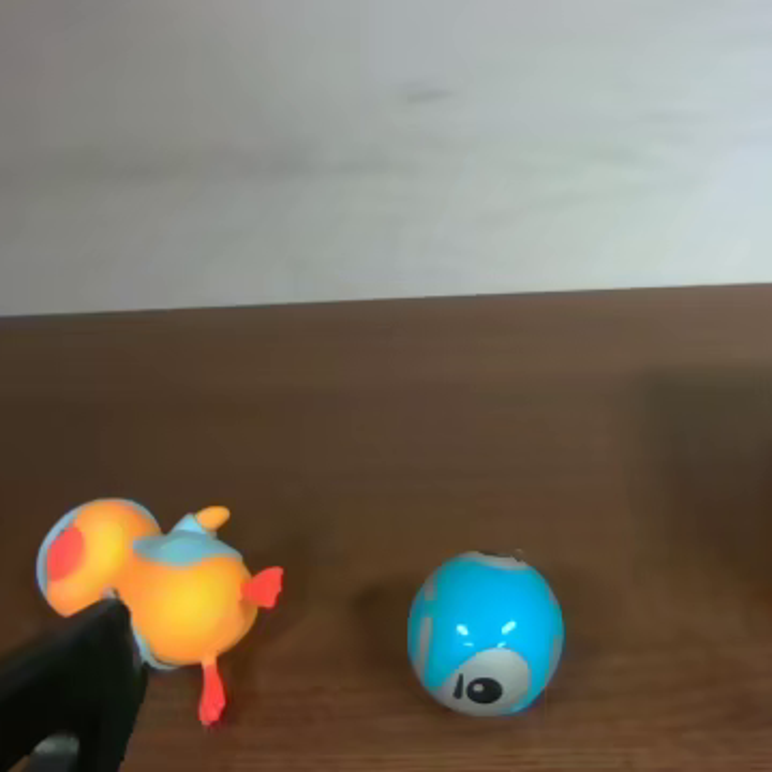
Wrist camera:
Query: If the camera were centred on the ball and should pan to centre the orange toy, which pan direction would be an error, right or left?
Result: right
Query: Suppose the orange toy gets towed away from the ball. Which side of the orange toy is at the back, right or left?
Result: right
